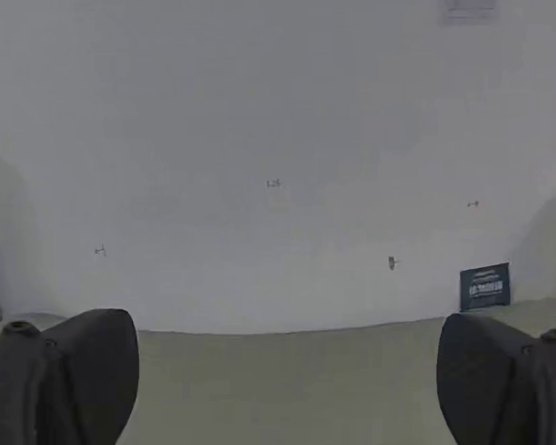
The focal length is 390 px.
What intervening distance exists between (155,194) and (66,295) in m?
0.588

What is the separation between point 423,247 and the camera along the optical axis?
1138mm

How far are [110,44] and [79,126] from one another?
30.3 centimetres

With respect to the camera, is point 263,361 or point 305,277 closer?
point 263,361

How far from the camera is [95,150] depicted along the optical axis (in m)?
1.206

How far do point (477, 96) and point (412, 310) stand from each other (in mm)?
696

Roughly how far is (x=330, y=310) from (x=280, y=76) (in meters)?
0.740

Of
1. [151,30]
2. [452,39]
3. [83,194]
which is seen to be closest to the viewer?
[452,39]

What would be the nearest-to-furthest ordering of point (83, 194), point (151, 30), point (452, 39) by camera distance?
point (452, 39) → point (151, 30) → point (83, 194)

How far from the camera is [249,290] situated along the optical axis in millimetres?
1226

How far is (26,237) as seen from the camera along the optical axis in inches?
52.29

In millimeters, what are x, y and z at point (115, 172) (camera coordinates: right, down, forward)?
(-542, -151, 1211)

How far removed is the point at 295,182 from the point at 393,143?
0.312 m

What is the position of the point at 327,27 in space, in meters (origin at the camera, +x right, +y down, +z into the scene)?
(0.146, -0.569, 1.026)

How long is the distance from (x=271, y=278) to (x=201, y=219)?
28.8 centimetres

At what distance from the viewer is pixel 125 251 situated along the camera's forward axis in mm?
1264

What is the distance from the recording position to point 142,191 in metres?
1.211

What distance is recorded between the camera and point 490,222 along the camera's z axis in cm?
109.6

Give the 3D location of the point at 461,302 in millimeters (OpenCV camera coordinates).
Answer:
(588, 282, 1165)

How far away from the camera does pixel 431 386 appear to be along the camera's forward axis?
813mm

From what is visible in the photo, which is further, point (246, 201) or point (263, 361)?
point (246, 201)

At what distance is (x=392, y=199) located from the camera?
111.6cm
